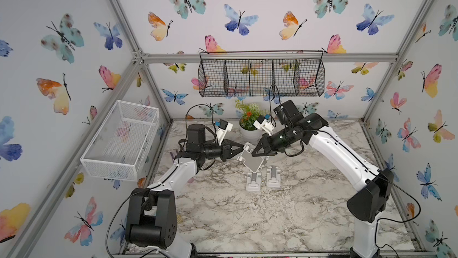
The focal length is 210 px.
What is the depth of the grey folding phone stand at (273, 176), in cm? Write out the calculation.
Edges: (273, 165), (273, 187)
True size: about 10.9 cm
Apparent size = 187 - 165 = 22 px
Distance from the camera = focal length * true size / apparent size = 210 * 10.9 / 22 = 104.0 cm
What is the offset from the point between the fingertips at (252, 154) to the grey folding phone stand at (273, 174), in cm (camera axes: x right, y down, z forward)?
9.5, 10.9, 22.8
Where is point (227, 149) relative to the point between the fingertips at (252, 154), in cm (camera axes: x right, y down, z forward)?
-9.0, -2.0, -0.3
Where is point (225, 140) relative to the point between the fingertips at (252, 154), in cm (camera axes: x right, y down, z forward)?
-10.5, -5.0, 3.3
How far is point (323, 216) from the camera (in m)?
0.877
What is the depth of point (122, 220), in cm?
85.9
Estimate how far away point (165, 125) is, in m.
1.247
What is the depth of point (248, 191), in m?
0.940
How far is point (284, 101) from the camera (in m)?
1.186
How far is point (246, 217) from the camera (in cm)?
87.7
